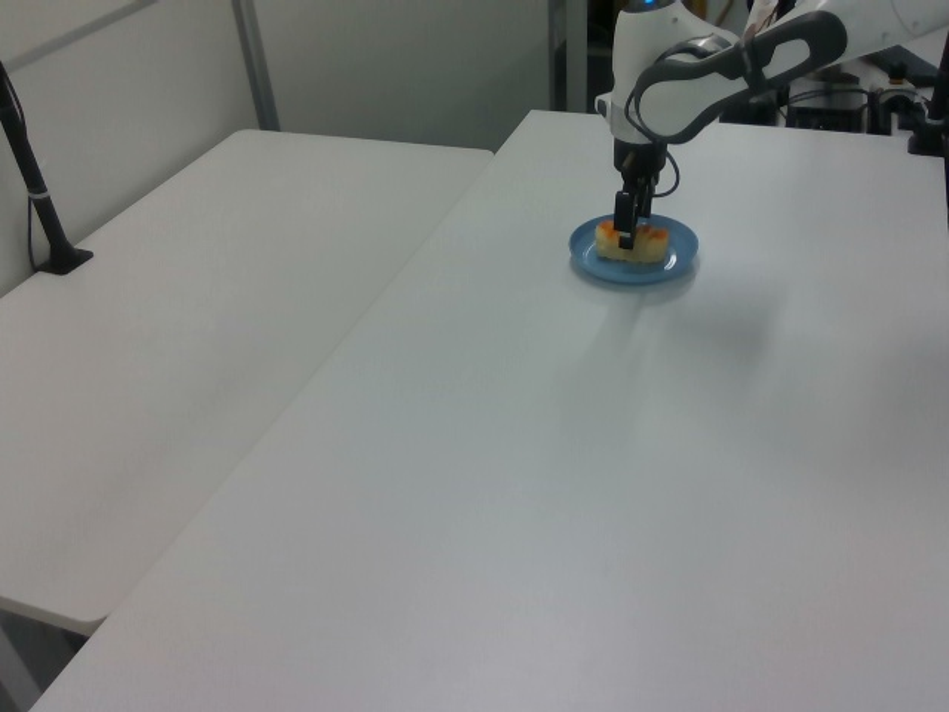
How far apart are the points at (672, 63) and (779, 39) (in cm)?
13.6
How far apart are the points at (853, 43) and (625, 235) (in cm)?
43.3
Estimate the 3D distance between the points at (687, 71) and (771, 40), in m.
0.102
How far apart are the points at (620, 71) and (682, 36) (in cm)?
9.1
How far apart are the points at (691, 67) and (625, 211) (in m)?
0.267
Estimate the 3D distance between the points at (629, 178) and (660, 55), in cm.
18.5
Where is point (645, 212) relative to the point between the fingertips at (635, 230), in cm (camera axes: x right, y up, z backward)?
2.0, 3.1, -2.4
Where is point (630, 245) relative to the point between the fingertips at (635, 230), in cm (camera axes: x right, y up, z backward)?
-1.4, -2.8, 4.2
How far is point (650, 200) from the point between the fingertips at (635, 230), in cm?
5.3
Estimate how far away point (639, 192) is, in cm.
129.6
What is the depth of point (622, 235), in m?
1.327
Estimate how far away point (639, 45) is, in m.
1.149
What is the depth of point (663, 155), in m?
1.271
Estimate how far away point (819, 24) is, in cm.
96.1
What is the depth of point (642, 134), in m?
1.227
